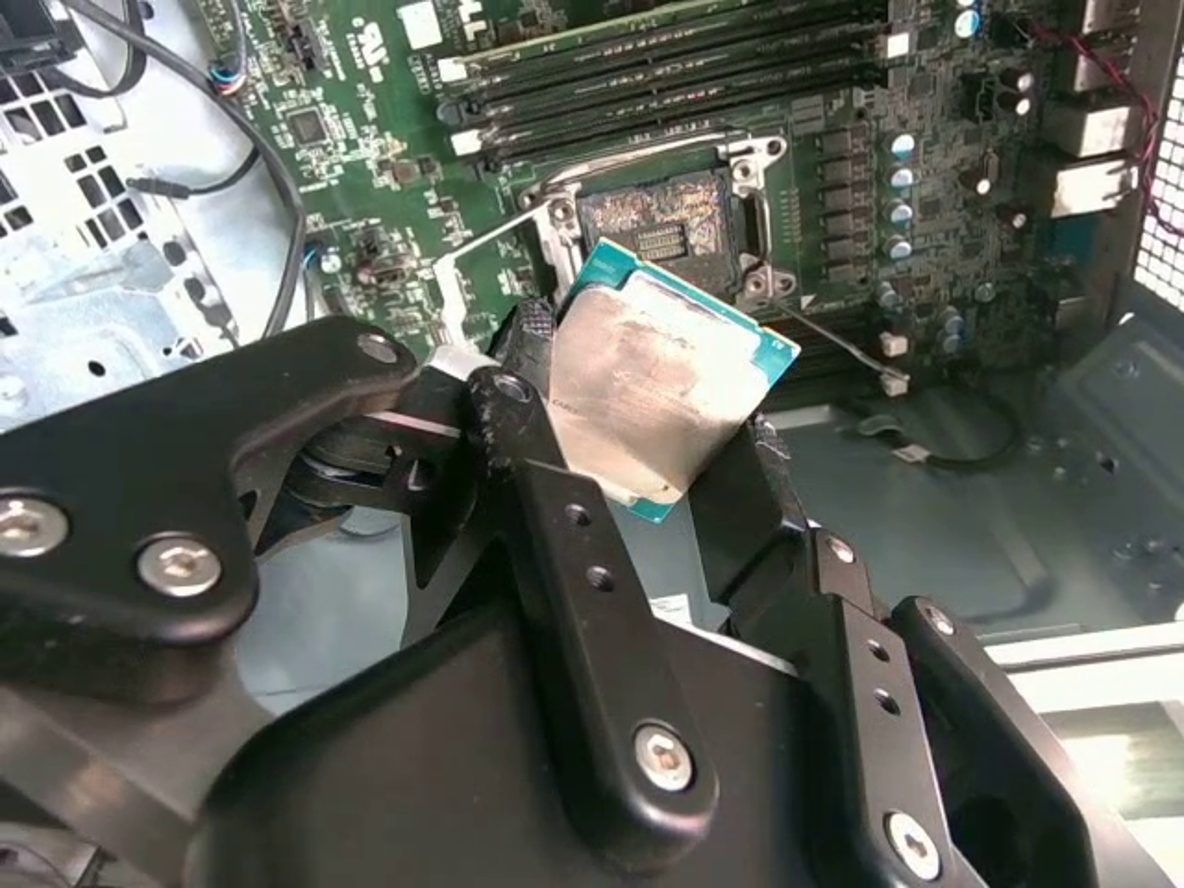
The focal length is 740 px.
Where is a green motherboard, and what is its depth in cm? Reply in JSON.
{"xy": [811, 158], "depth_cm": 27.5}
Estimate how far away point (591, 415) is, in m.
0.146
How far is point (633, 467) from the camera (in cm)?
15.4
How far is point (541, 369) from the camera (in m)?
0.131
